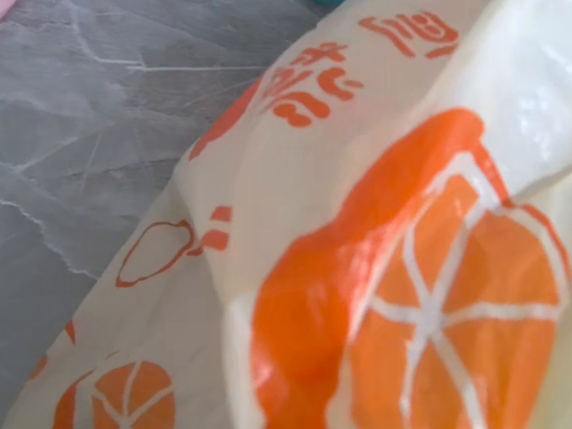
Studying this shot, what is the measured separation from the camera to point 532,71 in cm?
7.4

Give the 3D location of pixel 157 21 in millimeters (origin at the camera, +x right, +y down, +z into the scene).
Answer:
(-69, -101, 280)

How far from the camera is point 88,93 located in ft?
0.846

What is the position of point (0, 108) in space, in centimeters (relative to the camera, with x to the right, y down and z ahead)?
(-13.0, -4.7, 24.6)

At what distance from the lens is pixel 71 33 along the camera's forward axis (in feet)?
0.874

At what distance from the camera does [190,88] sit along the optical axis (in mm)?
272

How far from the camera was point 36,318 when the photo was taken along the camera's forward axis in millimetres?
222

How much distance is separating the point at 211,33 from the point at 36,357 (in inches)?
6.98

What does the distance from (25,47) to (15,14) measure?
0.018 meters

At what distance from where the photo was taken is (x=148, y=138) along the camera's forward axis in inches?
10.14

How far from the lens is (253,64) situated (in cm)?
28.6

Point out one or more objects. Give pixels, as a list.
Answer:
- printed bag [447, 293]

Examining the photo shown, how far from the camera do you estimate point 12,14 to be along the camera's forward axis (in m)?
0.262
